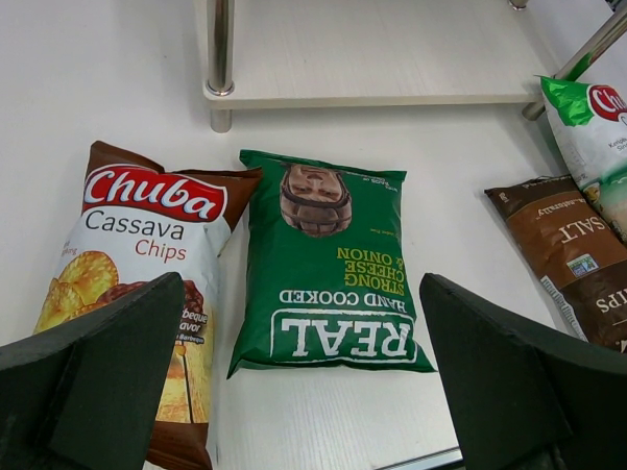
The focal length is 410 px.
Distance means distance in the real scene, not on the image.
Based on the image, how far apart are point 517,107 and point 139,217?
1.844 ft

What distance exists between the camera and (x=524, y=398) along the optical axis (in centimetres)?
8.3

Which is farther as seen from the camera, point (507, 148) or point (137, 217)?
point (507, 148)

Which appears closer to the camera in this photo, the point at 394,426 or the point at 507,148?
the point at 394,426

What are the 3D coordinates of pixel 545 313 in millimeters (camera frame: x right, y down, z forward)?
(270, 91, 473)

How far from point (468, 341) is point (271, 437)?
1.015 ft

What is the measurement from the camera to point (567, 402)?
0.069 m

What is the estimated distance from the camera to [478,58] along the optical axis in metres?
0.544

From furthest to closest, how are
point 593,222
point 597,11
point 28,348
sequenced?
point 597,11 → point 593,222 → point 28,348

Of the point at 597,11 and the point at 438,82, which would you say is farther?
the point at 597,11

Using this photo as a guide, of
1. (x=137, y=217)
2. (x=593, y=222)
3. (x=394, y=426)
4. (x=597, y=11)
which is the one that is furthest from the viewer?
(x=597, y=11)

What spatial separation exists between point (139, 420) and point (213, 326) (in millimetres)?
246

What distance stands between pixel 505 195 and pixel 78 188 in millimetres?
491

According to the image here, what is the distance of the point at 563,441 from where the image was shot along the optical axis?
7.1cm

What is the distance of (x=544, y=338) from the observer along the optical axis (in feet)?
0.287

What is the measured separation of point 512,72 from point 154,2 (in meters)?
0.506

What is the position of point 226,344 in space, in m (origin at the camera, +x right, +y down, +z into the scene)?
(-0.083, 0.106, 0.392)

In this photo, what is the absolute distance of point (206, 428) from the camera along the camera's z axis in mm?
320

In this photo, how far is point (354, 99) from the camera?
47.5 centimetres

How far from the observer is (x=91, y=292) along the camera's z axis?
317 millimetres

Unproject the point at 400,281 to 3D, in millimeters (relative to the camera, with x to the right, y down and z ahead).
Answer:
(84, 45, 393)

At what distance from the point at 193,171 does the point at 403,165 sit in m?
0.268

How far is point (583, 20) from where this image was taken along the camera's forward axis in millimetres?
755
